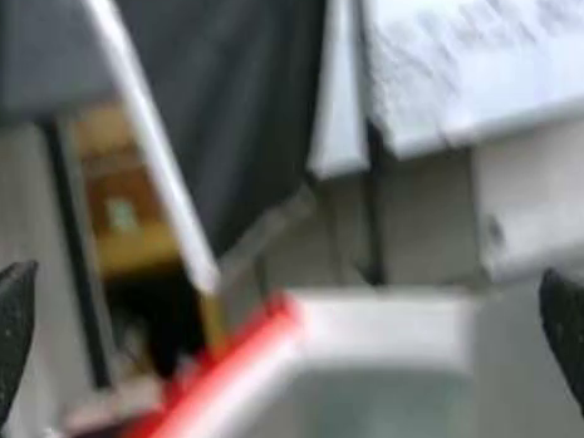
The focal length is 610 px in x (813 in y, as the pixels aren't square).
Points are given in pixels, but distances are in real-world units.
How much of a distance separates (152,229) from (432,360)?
6.587 ft

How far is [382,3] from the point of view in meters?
2.27

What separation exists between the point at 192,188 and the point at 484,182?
1.91 m

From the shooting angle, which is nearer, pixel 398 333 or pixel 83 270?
pixel 398 333

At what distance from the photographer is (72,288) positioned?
1297mm

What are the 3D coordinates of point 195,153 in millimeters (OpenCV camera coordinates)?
(-144, -71, 891)

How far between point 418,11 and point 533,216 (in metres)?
0.83

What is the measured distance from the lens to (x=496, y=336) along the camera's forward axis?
33.3 centimetres

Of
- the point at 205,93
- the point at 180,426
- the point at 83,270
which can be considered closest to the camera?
the point at 180,426

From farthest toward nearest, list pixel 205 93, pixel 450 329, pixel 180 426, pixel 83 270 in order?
1. pixel 83 270
2. pixel 205 93
3. pixel 450 329
4. pixel 180 426

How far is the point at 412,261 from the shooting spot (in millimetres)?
2658

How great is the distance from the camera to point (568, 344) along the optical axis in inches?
4.62

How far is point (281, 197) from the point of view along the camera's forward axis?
1081 mm

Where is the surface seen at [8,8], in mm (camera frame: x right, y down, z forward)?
(-429, -239, 889)

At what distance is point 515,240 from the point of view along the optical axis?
2.61 m

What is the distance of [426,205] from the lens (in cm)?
261.2

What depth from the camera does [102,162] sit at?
2.21 metres

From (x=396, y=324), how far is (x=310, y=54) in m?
0.71

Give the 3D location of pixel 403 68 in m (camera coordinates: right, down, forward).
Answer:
(0.400, -0.409, 2.295)

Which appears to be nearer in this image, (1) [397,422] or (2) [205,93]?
(1) [397,422]

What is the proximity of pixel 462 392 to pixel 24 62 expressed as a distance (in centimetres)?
79.9

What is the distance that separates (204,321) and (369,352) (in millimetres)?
2186
